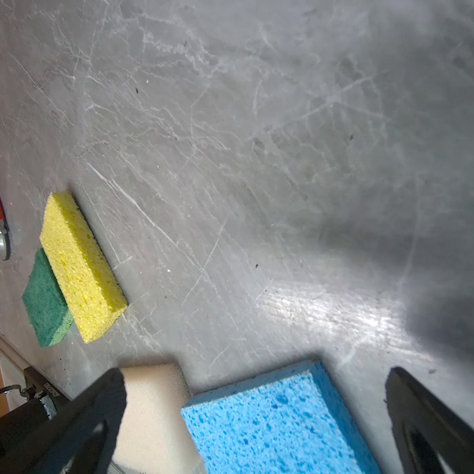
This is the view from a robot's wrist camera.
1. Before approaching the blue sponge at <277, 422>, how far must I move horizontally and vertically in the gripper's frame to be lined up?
right 12 mm, down 63 mm
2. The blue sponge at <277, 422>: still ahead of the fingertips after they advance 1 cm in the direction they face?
yep
